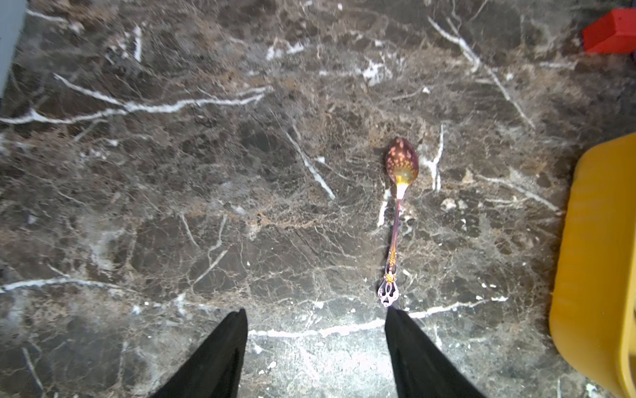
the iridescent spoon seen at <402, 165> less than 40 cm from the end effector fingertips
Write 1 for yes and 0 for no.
1

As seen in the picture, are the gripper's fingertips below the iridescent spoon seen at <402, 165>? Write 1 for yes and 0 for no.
1

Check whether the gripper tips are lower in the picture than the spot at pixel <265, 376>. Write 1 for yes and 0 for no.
0

